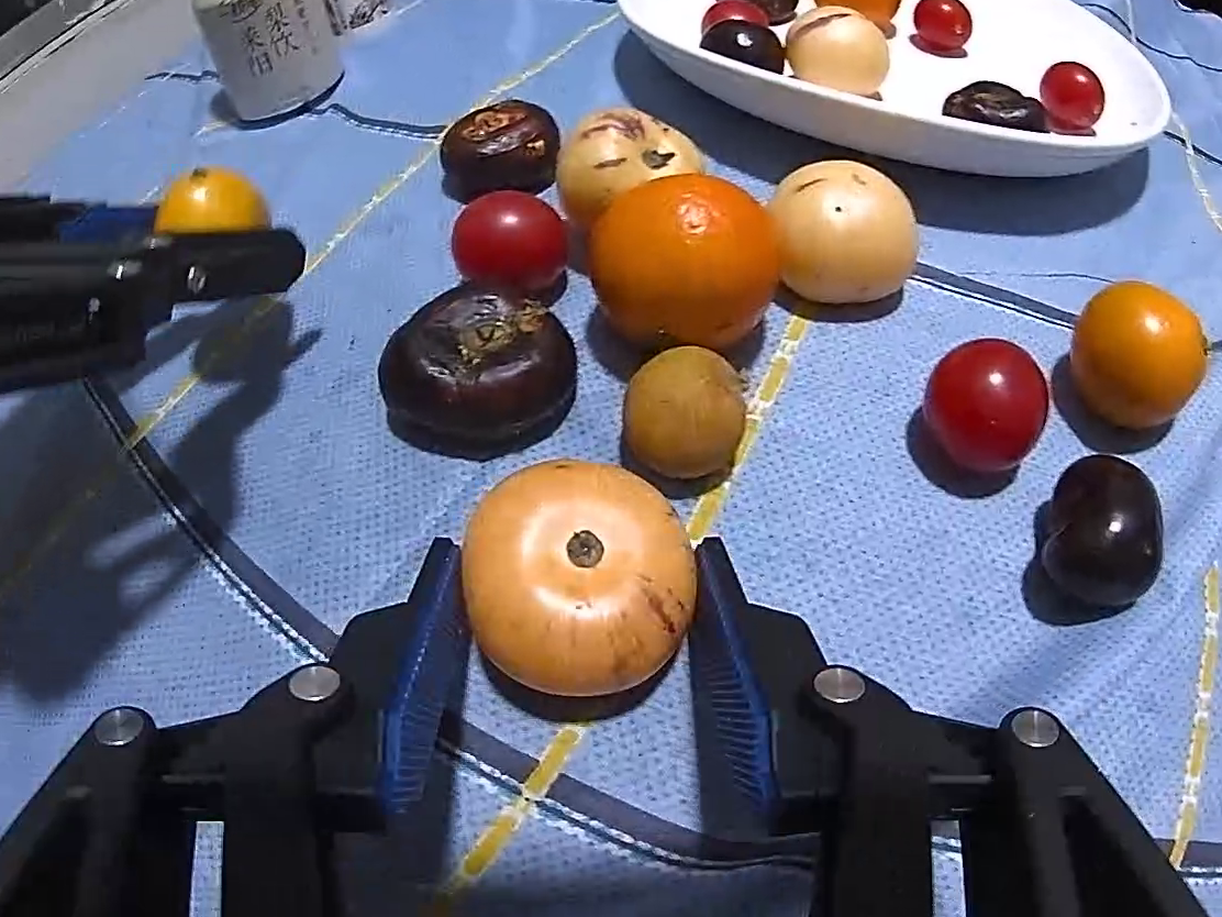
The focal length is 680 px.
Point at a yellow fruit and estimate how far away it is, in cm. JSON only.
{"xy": [682, 402], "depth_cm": 13.6}
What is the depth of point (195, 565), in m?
0.148
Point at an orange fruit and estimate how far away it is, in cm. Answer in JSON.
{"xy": [682, 253], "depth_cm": 14.3}
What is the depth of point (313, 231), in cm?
23.2
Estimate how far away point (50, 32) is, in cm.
87.9
